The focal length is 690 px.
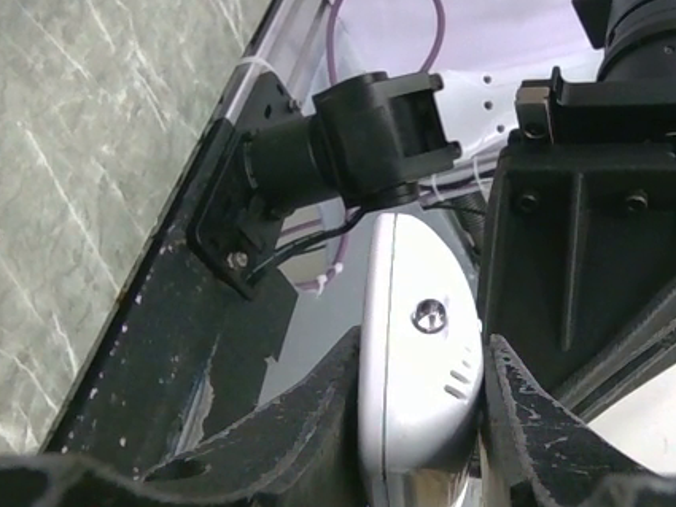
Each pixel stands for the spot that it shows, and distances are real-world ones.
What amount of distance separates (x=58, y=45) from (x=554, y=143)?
1.036 ft

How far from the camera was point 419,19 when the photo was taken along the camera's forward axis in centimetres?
71.3

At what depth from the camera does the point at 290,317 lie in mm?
528

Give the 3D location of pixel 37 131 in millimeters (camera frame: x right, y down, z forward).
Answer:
(-148, -62, 378)

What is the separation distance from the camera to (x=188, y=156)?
1.567 feet

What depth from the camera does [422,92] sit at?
17.74 inches

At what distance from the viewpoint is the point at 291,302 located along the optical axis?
535mm

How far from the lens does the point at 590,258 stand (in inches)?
6.71

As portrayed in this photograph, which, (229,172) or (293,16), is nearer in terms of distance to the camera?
(229,172)

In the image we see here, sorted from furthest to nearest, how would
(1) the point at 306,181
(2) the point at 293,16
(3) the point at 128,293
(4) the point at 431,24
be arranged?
1. (4) the point at 431,24
2. (2) the point at 293,16
3. (1) the point at 306,181
4. (3) the point at 128,293

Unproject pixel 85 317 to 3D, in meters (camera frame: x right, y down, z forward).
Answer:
(-0.125, 0.032, 0.374)

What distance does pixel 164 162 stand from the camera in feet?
1.49

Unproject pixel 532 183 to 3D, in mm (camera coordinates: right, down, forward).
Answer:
(52, -19, 179)

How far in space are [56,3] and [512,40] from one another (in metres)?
0.45

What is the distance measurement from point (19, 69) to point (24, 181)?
2.38 inches

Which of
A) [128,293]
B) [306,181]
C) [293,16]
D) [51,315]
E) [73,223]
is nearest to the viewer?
[51,315]

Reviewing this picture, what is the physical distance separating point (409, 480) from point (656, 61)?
0.15 metres

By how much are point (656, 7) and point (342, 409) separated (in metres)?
0.18

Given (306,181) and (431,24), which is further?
(431,24)

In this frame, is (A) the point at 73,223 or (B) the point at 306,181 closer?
(A) the point at 73,223

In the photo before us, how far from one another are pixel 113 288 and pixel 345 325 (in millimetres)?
241

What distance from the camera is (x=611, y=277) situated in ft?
0.55

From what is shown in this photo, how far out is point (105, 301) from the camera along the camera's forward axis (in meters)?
0.39
